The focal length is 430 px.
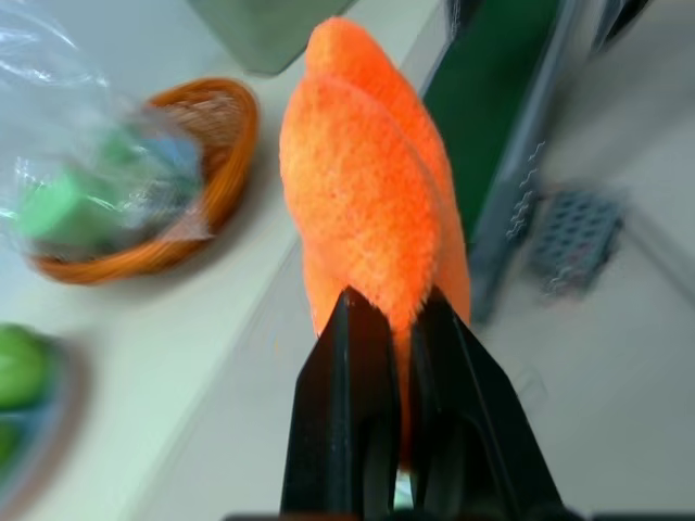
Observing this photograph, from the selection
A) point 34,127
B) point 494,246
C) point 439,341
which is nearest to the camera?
point 439,341

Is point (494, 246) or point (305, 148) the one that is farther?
point (494, 246)

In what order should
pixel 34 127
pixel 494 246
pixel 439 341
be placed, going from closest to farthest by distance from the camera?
pixel 439 341 → pixel 494 246 → pixel 34 127

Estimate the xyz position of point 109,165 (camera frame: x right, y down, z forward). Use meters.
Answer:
(-0.208, -0.085, 0.370)

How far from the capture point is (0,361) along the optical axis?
356 mm

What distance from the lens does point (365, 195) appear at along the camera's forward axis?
7.3 centimetres

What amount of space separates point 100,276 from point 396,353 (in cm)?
40.1

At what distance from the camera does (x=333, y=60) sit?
0.311 ft

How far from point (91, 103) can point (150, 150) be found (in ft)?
0.193

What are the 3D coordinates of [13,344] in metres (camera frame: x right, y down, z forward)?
(-0.286, 0.070, 0.362)

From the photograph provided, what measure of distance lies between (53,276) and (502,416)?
0.477 metres

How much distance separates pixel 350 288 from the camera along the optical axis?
0.077 m

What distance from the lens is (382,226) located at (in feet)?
0.240

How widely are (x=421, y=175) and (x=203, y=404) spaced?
0.319 metres

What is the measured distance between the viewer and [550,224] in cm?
26.8

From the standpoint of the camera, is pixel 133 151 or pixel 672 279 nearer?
pixel 672 279

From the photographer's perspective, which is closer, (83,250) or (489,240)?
(489,240)

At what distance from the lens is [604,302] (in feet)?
0.837

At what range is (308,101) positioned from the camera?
3.08 inches

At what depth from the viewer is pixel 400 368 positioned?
71 mm

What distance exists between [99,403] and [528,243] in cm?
38.5

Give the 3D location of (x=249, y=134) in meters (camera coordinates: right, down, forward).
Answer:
(-0.096, -0.127, 0.420)

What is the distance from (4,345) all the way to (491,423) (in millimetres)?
435
